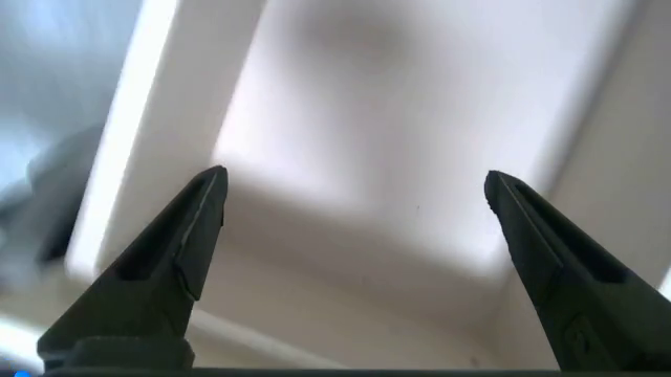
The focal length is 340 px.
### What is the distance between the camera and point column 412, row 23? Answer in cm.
I'd say 32.2 centimetres.

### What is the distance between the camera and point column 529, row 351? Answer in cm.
I'd say 29.3 centimetres.

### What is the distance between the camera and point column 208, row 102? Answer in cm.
I'd say 27.1 centimetres.

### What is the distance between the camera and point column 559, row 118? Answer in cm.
I'd say 33.5 centimetres.

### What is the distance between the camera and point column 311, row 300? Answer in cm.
I'd say 30.3 centimetres.

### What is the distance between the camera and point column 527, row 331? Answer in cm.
I'd say 30.4 centimetres.

